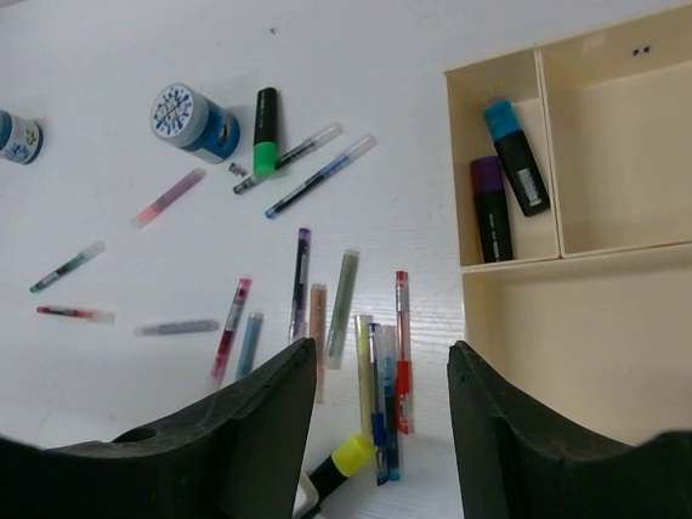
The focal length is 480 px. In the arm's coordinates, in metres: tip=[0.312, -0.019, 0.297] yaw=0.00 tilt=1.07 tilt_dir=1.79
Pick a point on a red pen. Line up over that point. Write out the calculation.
Red pen: pixel (403, 282)
Spot straight below the gripper: (516, 359)
Offset right in the picture ≈ -0.102 m
Offset up in the picture ≈ 0.072 m
Picture right, in the arm's axes = (cos(yaw), sin(yaw)) = (cos(0.00), sin(0.00)) = (1.000, 0.000)
Picture up, in the arm's axes = (-sin(yaw), cos(yaw)) = (0.000, 1.000)
Move = offset right × picture right + offset up × picture up = -0.102 × (1.000, 0.000) + 0.072 × (0.000, 1.000) = (-0.102, 0.072) m
Goal = tip + move = (0.312, -0.019) + (-0.102, 0.072) = (0.210, 0.053) m
Distance to move = √((-0.102)² + 0.072²) = 0.125 m
Already lined up (within 0.02 m)? 0.125 ≥ 0.02, so no
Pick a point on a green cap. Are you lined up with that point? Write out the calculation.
Green cap: pixel (265, 152)
Spot straight below the gripper: (516, 359)
Offset right in the picture ≈ -0.252 m
Offset up in the picture ≈ 0.218 m
Picture right, in the arm's axes = (cos(yaw), sin(yaw)) = (cos(0.00), sin(0.00)) = (1.000, 0.000)
Picture up, in the arm's axes = (-sin(yaw), cos(yaw)) = (0.000, 1.000)
Move = offset right × picture right + offset up × picture up = -0.252 × (1.000, 0.000) + 0.218 × (0.000, 1.000) = (-0.252, 0.218) m
Goal = tip + move = (0.312, -0.019) + (-0.252, 0.218) = (0.060, 0.199) m
Distance to move = √((-0.252)² + 0.218²) = 0.333 m
Lined up (within 0.02 m)? 0.333 ≥ 0.02, so no
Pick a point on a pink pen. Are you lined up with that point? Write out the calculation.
Pink pen: pixel (233, 319)
Spot straight below the gripper: (516, 359)
Offset right in the picture ≈ -0.301 m
Offset up in the picture ≈ 0.043 m
Picture right, in the arm's axes = (cos(yaw), sin(yaw)) = (cos(0.00), sin(0.00)) = (1.000, 0.000)
Picture up, in the arm's axes = (-sin(yaw), cos(yaw)) = (0.000, 1.000)
Move = offset right × picture right + offset up × picture up = -0.301 × (1.000, 0.000) + 0.043 × (0.000, 1.000) = (-0.301, 0.043) m
Goal = tip + move = (0.312, -0.019) + (-0.301, 0.043) = (0.011, 0.024) m
Distance to move = √((-0.301)² + 0.043²) = 0.304 m
Lined up (within 0.02 m)? 0.304 ≥ 0.02, so no
